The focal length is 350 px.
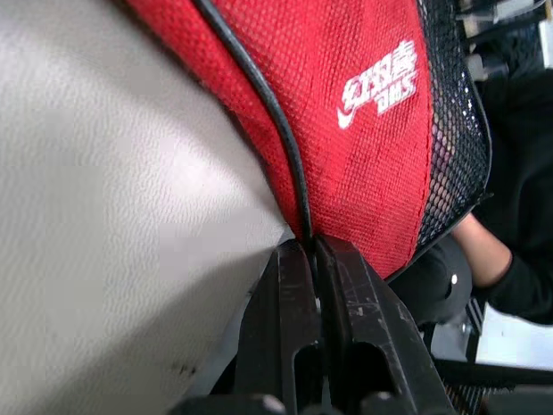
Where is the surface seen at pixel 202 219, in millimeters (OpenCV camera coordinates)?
(-17, 3, 82)

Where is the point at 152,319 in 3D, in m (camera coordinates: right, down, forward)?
(-0.027, 0.024, 0.075)

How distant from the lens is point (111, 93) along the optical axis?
0.065 meters

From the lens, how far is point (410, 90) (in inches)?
4.07

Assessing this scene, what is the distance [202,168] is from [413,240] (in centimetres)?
8.5

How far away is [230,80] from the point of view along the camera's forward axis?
6.4 centimetres

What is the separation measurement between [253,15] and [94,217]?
0.047m

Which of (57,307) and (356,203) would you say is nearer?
(57,307)

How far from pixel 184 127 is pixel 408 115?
6.7cm

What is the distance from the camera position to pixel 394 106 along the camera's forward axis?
0.099 meters

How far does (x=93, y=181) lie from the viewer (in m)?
0.065

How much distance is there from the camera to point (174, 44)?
6.1 centimetres

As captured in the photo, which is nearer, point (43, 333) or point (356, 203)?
point (43, 333)

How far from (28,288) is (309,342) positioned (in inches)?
1.96

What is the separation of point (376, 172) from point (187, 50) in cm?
6.2

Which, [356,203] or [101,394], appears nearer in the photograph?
[101,394]

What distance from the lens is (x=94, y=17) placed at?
0.200 feet

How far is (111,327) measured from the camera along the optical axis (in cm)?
6.9

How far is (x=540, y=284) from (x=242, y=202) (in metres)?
0.695

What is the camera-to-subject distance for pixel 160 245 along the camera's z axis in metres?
0.075

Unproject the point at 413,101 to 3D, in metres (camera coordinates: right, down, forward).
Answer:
(0.041, -0.032, 0.105)
